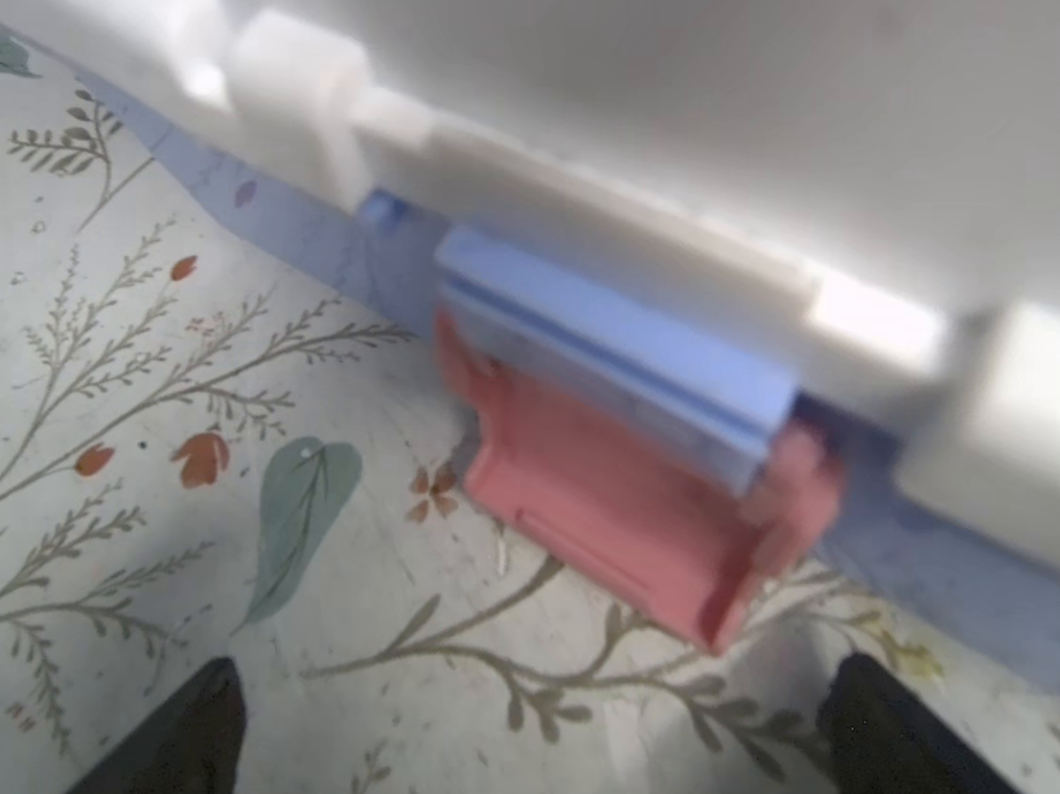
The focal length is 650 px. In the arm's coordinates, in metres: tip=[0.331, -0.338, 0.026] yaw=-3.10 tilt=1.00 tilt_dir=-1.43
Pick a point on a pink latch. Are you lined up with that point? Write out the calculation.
Pink latch: pixel (691, 585)
Where the gripper would land, going straight down: (542, 701)
Offset right in the image ≈ 0.025 m
Offset up in the image ≈ 0.014 m
Image right, in the arm's axes = (cos(yaw), sin(yaw)) = (cos(-3.10), sin(-3.10)) = (-0.999, -0.042)
Image up, in the arm's axes = (-sin(yaw), cos(yaw)) = (0.042, -0.999)
Move = offset right × image right + offset up × image up = 0.025 × (-0.999, -0.042) + 0.014 × (0.042, -0.999) = (-0.024, -0.015) m
Goal = tip + move = (0.331, -0.338) + (-0.024, -0.015) = (0.307, -0.353) m
Distance to move = √((-0.024)² + (-0.015)²) = 0.028 m
Lined up (within 0.02 m)? 0.028 ≥ 0.02, so no
